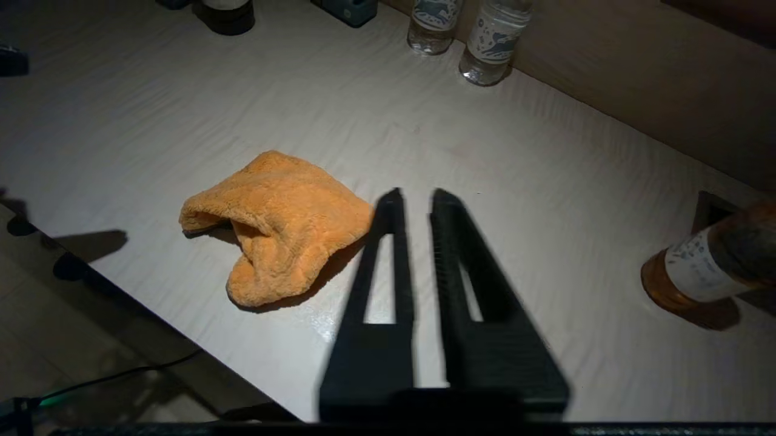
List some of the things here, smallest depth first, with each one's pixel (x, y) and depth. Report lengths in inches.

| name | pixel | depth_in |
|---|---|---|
| brown bottle | [736, 254] | 12.8 |
| orange cloth | [287, 215] | 13.1 |
| clear glass bottle | [498, 25] | 18.3 |
| clear glass bottle | [431, 30] | 20.7 |

